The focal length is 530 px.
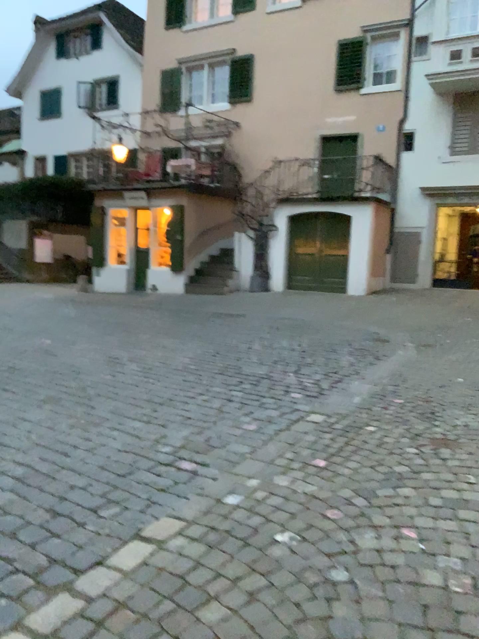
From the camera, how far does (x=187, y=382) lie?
4797 millimetres

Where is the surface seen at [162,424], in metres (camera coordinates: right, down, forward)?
(-0.54, 0.78, 3.72)

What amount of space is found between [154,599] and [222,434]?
5.47ft

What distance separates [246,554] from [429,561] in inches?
28.0

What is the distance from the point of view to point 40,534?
2301 millimetres

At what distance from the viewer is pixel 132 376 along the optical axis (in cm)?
489

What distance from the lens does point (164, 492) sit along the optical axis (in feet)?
8.84

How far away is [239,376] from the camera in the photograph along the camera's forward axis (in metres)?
5.00

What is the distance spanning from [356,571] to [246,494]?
2.52 ft

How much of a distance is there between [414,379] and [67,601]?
3811 mm

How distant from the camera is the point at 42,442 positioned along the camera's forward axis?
131 inches

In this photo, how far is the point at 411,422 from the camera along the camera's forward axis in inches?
147

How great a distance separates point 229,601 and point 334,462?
1323 millimetres

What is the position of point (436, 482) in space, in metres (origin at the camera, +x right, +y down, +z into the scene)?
(1.03, 0.88, 2.76)

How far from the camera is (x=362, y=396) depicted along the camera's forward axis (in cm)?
439

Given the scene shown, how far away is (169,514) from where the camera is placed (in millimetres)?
2463

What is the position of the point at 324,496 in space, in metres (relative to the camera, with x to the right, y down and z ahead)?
(0.42, 0.91, 2.62)
